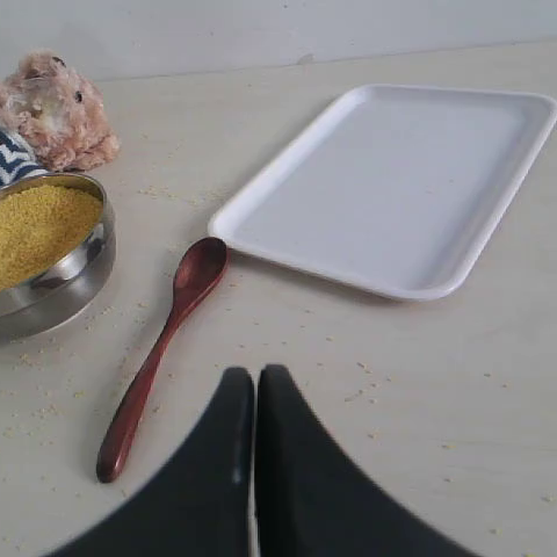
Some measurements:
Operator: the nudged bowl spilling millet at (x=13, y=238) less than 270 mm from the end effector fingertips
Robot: no
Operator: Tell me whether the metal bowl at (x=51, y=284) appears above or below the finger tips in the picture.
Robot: above
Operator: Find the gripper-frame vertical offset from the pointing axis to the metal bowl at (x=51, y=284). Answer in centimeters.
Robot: down: 6.9 cm
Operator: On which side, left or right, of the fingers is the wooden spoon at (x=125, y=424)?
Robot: left
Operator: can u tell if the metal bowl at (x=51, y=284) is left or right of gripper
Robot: left
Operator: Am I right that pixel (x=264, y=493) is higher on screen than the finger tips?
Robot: no
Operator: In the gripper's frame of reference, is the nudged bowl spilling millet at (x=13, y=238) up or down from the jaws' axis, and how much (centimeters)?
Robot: down: 6.6 cm
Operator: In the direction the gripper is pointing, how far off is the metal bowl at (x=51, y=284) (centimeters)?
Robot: 22.4 cm
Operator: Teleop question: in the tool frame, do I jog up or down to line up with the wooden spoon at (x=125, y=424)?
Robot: down
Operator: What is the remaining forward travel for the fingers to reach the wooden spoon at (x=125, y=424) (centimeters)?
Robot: 16.2 cm
